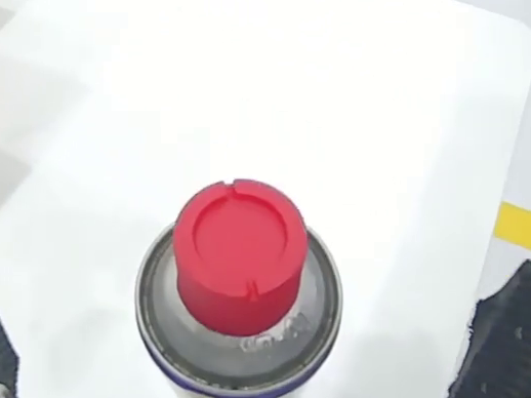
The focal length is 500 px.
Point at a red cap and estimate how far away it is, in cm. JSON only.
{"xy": [239, 239], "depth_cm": 11.2}
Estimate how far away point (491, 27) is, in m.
0.415
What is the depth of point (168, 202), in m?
0.347
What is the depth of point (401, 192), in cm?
34.6
